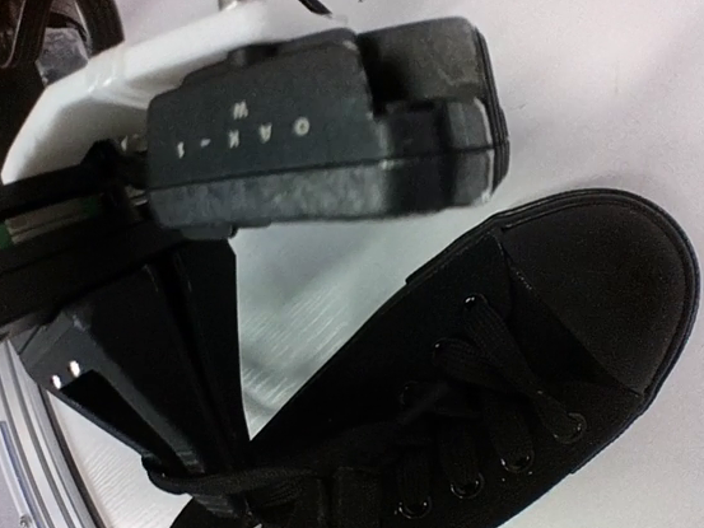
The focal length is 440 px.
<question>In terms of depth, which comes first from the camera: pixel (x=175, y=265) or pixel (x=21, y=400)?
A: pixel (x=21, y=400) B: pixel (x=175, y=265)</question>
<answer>B</answer>
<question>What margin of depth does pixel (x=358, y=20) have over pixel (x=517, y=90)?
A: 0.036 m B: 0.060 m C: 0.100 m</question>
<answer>A</answer>
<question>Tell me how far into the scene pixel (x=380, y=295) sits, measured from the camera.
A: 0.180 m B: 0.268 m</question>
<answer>A</answer>
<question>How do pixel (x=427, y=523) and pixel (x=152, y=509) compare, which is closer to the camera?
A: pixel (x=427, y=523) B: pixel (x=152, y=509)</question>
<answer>A</answer>
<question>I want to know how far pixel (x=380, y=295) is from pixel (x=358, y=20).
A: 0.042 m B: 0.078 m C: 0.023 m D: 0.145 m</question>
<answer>D</answer>
